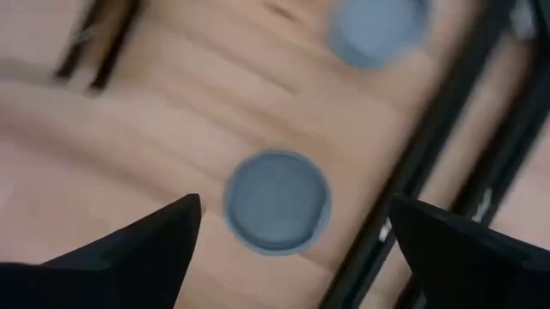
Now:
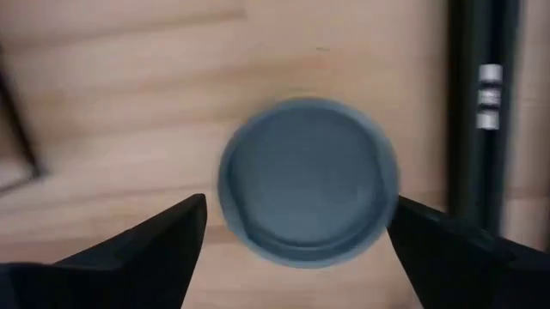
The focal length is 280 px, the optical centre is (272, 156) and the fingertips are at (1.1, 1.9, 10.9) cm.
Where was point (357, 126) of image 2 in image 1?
[320, 185]
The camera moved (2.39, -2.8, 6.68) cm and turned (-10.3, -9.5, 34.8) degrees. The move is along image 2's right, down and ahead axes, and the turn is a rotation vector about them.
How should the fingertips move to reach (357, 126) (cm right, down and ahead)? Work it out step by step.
In image 1: (320, 185)
Lens distortion: small
Corrected for the turn = (320, 185) rotated by (10.3, 9.5, -34.8) degrees = (361, 89)
Disparity in y = 89 - 126 = -37 px
Pixels from centre = 89 - 156 = -67 px
Depth = (focal length * move down - pixels from centre * move ahead) / disparity = (280 * (-2.8) - (-67) * 6.68) / (-37) = (-784 - (-447.56)) / (-37) = -336.44 / (-37) = 9.1 cm
Right of the camera = (x - centre x) * depth / focal length = (357 - 272) * 9.1 / 280 = 2.8 cm
Down from the camera = (y - centre y) * depth / focal length = (126 - 156) * 9.1 / 280 = -1.0 cm
From the fingertips = (right, down, depth) - fingertips = (2.8, -1.0, 9.1) - (1.1, 1.9, 10.9) = (1.7, -2.9, -1.8) cm
Would closing now pinch that exact spot? no
